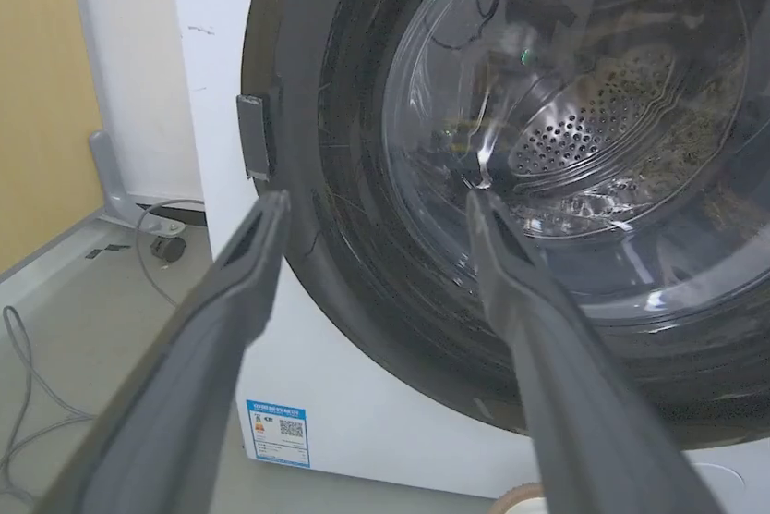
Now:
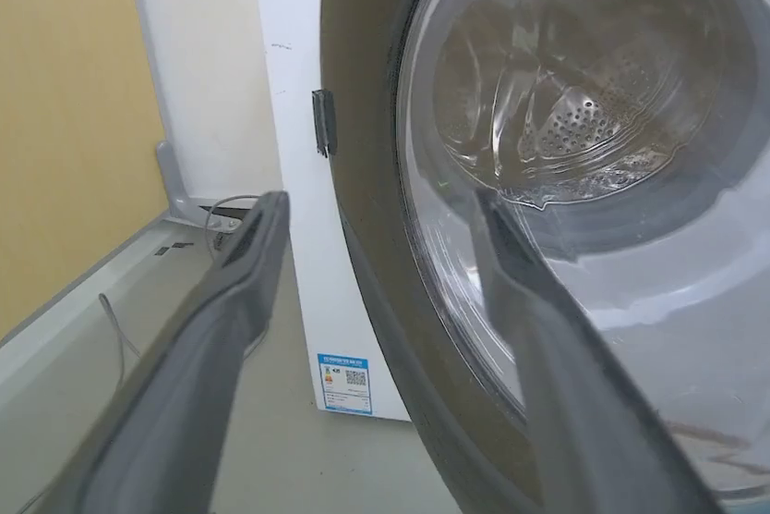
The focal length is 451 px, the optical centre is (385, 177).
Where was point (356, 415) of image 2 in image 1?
[292, 467]
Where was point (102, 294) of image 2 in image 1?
[10, 306]
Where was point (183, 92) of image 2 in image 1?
[125, 77]
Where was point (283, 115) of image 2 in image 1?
[203, 118]
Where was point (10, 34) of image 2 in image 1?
out of view
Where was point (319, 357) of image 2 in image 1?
[249, 403]
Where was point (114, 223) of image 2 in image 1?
[35, 221]
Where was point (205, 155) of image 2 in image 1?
[148, 148]
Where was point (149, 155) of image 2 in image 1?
[81, 146]
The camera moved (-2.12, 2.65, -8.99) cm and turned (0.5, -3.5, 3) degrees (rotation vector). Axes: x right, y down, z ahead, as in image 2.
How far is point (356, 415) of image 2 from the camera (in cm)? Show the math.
In image 1: (292, 467)
Lens distortion: small
Corrected for the turn = (292, 467) rotated by (-0.5, 3.5, -3) degrees = (335, 474)
Disparity in y = 474 - 415 = 59 px
Pixels from centre = 474 - 177 = 297 px
Depth = (focal length * move down - pixels from centre * move ahead) / disparity = (451 * 2.65 - 297 * (-8.99)) / 59 = (1195.15 - (-2670.03)) / 59 = 3865.18 / 59 = 65.5 cm
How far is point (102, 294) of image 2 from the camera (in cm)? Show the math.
In image 1: (10, 306)
Lens distortion: too large to triangulate
Depth by eye ~ 95.8 cm
